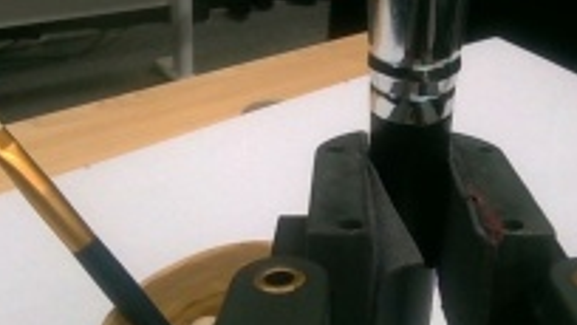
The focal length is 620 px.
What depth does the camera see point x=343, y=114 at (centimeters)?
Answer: 42.8 centimeters
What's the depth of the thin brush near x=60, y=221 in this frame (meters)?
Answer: 0.159 meters
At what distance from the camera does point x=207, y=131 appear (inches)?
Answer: 15.6 inches
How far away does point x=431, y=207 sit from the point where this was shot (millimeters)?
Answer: 95 millimeters
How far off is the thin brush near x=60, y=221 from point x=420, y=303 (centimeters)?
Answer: 10.4 centimeters
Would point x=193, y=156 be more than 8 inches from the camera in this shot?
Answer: yes
